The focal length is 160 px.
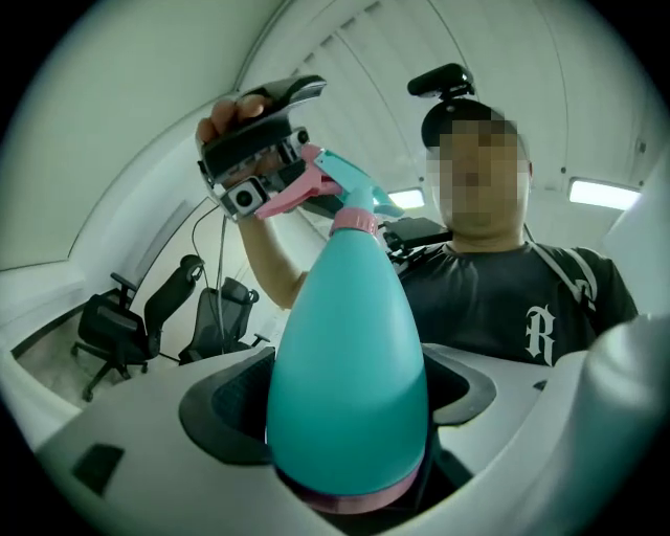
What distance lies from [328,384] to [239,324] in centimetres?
173.3

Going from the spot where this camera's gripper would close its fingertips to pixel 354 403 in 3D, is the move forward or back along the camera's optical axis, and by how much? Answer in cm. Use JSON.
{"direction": "back", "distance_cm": 5.3}

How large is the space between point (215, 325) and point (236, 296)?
31.0 cm

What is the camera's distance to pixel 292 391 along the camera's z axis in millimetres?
65

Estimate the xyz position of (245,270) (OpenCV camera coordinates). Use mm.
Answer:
(-1347, 31, 2078)

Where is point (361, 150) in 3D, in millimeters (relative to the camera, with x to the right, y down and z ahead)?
(253, -1347, 1545)

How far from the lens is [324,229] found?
3.03 m

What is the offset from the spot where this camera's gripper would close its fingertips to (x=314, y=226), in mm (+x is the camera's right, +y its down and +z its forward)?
(-504, -894, 2977)

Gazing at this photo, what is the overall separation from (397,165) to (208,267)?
8.278ft

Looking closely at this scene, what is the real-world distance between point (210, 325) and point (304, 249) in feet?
6.98

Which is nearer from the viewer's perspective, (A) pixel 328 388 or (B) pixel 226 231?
(A) pixel 328 388

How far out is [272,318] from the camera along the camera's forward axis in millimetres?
2552

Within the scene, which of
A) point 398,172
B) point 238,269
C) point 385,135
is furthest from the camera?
point 238,269

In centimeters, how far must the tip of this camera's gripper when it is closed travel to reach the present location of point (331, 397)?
5.2

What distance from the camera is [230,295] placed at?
123.6 cm

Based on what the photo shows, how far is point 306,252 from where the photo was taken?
9.851 ft

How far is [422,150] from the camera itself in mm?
1235

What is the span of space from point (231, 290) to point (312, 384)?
1.50 m

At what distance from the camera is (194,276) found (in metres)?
0.90

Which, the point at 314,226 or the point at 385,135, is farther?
the point at 314,226

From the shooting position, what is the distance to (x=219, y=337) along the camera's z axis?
1136mm

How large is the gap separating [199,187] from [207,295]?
181.3cm

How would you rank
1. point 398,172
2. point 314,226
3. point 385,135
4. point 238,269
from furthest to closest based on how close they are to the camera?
1. point 314,226
2. point 238,269
3. point 398,172
4. point 385,135

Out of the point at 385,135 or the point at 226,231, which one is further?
the point at 226,231

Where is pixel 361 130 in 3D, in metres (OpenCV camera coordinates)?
(0.232, -1.446, 1.335)

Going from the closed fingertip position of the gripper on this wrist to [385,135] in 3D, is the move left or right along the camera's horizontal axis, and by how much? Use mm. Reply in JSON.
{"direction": "right", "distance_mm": 456}

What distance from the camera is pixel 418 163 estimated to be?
1377mm
